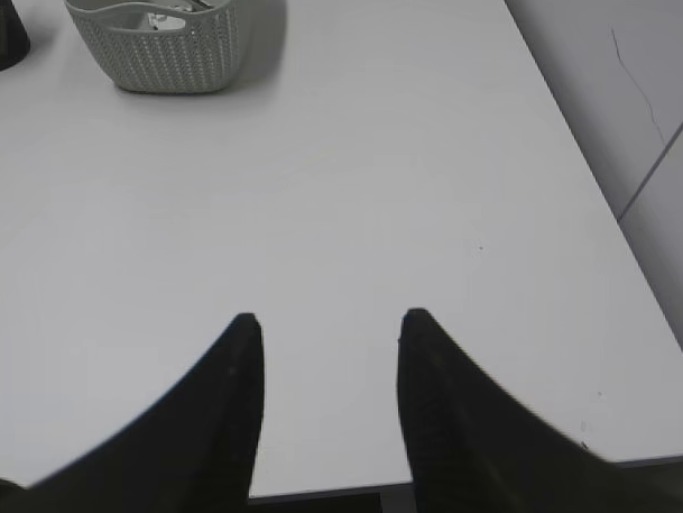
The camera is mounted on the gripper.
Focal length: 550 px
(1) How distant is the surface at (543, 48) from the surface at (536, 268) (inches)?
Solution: Around 11.2 in.
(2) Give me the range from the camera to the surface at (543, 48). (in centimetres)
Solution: Around 56.9 cm.
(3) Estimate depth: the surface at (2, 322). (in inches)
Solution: Around 14.8 in.
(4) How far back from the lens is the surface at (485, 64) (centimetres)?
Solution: Around 55.0 cm.
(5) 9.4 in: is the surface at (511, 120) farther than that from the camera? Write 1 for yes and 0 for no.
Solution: 1
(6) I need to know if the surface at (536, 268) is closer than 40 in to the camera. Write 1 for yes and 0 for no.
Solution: 1
